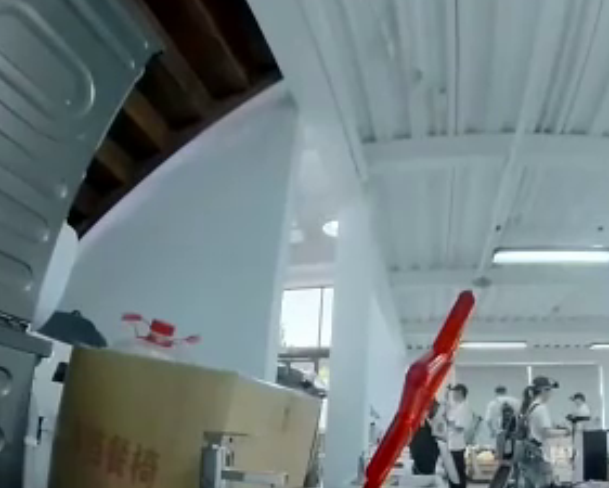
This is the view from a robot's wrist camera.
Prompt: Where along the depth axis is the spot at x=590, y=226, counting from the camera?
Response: Approximately 255 centimetres.

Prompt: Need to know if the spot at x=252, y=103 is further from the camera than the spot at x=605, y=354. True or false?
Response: False.

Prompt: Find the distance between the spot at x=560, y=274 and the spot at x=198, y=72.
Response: Approximately 372 centimetres.

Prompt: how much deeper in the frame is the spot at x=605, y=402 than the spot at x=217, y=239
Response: Approximately 159 centimetres.

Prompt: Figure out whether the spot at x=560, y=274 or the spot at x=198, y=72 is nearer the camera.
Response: The spot at x=198, y=72.

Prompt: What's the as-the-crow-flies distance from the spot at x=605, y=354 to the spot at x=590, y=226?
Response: Approximately 264 centimetres.

